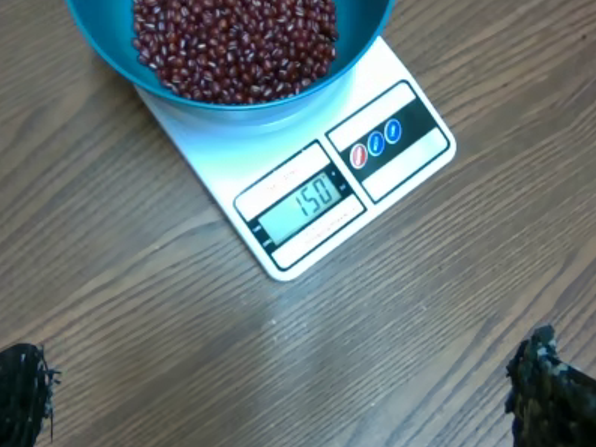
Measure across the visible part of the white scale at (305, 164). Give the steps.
Actual size: about 15.0 cm
Opposite edges: (209, 189), (395, 55)
Size in pixels = sqrt((395 - 209)^2 + (189 - 55)^2) = 229 px
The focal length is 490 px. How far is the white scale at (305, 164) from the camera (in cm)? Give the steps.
Depth = focal length * actual size / size in pixels = 490 * 15.0 / 229 = 32.1 cm
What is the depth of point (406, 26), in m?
0.351
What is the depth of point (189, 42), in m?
0.278
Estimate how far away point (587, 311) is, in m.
0.324
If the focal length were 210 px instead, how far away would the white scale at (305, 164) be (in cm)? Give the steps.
Depth = focal length * actual size / size in pixels = 210 * 15.0 / 229 = 13.8 cm
